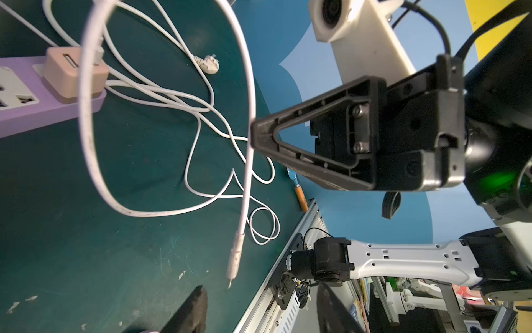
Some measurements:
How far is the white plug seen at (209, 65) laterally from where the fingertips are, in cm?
Left by 11.6 cm.
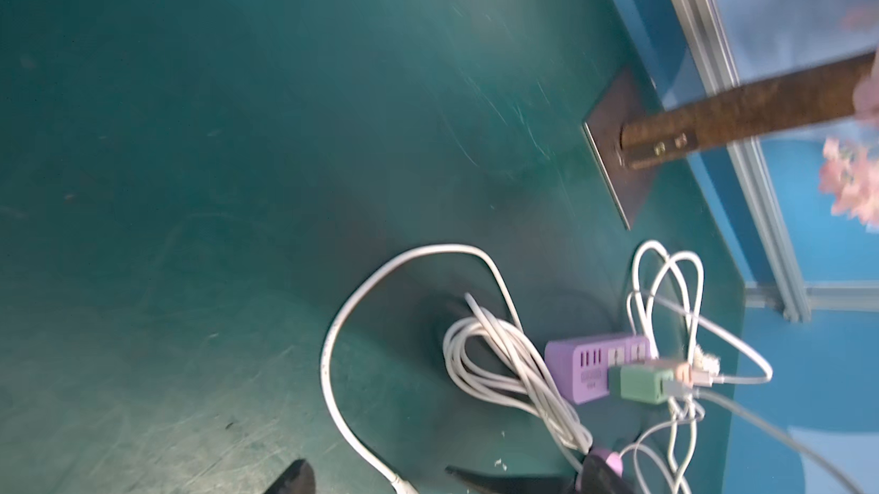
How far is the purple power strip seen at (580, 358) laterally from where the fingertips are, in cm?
Right by 11.9 cm.
